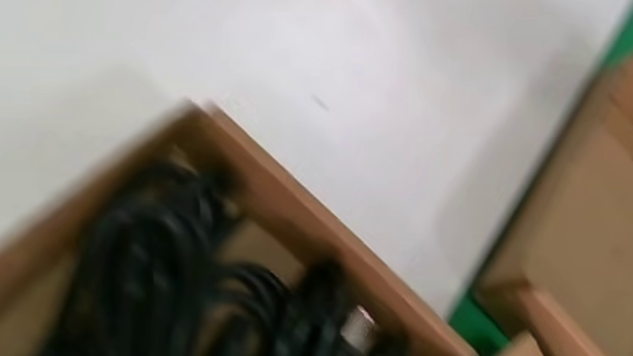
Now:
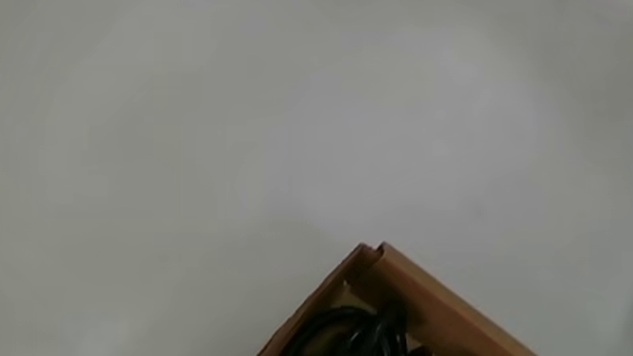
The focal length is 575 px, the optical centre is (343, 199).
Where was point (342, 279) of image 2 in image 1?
[171, 141]
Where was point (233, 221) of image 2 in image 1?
[66, 74]
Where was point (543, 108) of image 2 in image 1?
[394, 16]
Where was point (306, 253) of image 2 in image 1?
[141, 116]
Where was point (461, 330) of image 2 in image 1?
[278, 197]
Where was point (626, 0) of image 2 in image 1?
out of view
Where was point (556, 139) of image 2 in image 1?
[402, 47]
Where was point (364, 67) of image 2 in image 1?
out of view
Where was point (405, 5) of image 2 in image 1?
out of view
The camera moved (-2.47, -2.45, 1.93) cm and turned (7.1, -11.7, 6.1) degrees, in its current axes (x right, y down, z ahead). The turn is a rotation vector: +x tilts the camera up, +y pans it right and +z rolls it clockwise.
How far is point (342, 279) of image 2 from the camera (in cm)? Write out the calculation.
Match in image 1: (171, 141)
Lens distortion: small
With the camera's turn undone = (171, 141) rotated by (-7.1, 11.7, -6.1) degrees = (292, 225)
Parallax in y = 225 - 279 = -54 px
Pixels from centre = 225 - 199 = 26 px
Depth = (focal length * move down - pixels from centre * move ahead) / parallax = (575 * (-2.45) - 26 * 1.93) / (-54) = (-1408.75 - 50.18) / (-54) = -1458.93 / (-54) = 27.0 cm
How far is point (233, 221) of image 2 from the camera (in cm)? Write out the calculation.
Match in image 1: (66, 74)
Lens distortion: small
With the camera's turn undone = (66, 74) rotated by (-7.1, 11.7, -6.1) degrees = (196, 175)
Parallax in y = 175 - 221 = -46 px
Pixels from centre = 175 - 199 = -24 px
Depth = (focal length * move down - pixels from centre * move ahead) / parallax = (575 * (-2.45) - (-24) * 1.93) / (-46) = (-1408.75 - (-46.32)) / (-46) = -1362.43 / (-46) = 29.6 cm
